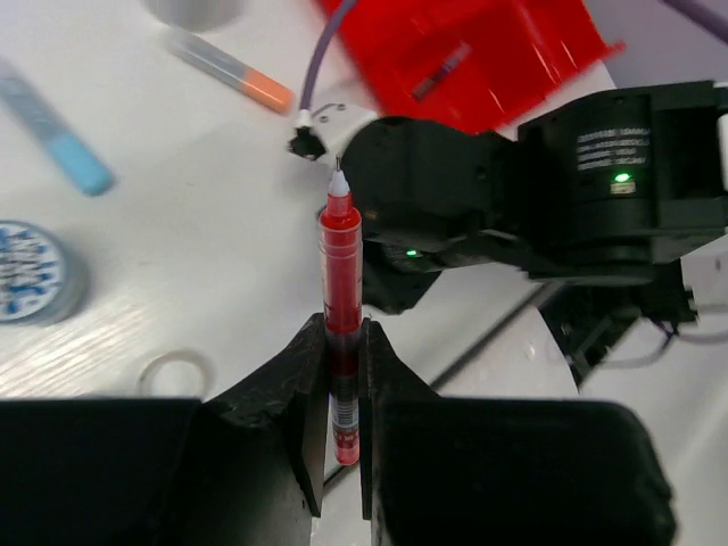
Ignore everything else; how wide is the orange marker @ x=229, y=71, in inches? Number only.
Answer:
1.0
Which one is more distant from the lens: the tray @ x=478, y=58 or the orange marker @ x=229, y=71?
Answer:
tray
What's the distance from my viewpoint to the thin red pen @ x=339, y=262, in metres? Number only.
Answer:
0.105
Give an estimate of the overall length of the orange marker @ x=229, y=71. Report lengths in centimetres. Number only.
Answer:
12.2
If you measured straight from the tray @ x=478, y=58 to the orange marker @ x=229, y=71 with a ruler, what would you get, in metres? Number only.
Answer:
0.298
